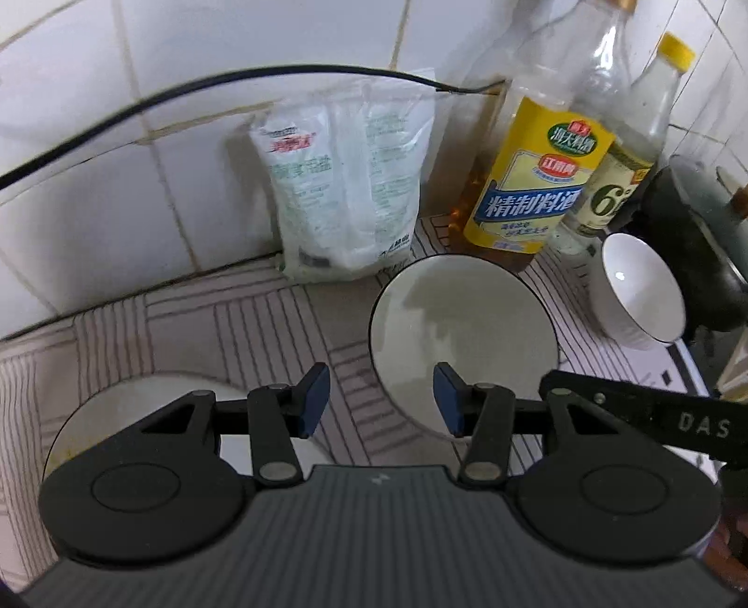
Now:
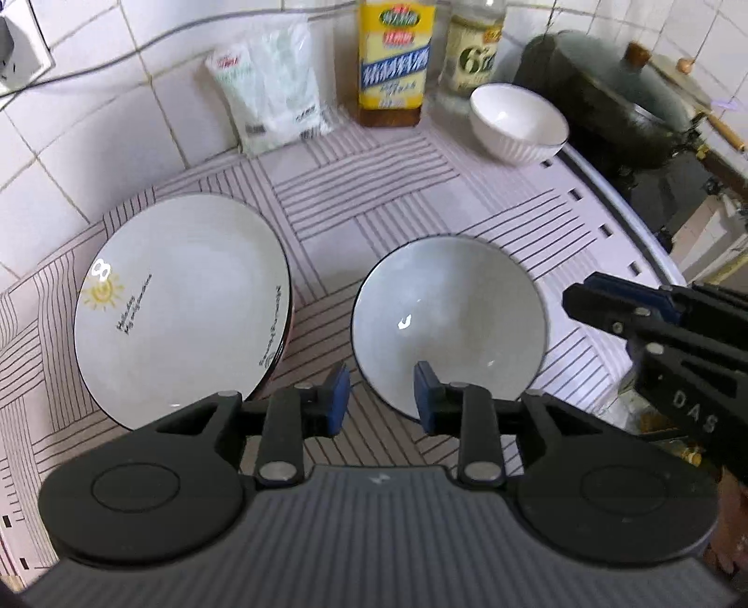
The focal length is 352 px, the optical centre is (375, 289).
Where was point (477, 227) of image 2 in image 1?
hidden
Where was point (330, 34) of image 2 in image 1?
[444, 117]
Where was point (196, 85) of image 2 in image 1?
[226, 155]
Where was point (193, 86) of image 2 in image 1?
[222, 156]
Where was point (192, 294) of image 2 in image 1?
hidden
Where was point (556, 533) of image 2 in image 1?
on the gripper
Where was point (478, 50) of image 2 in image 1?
[620, 190]
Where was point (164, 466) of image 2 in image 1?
on the gripper
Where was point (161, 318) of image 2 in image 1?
hidden
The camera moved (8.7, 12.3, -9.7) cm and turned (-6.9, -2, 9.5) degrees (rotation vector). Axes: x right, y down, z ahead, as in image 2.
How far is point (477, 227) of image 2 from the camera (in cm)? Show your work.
Match in image 1: hidden, so can't triangulate
Estimated depth ≈ 32.7 cm
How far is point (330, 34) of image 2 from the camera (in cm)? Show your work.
Match in image 1: (444, 117)
Lens distortion: too large to triangulate
Estimated depth ≈ 31.3 cm
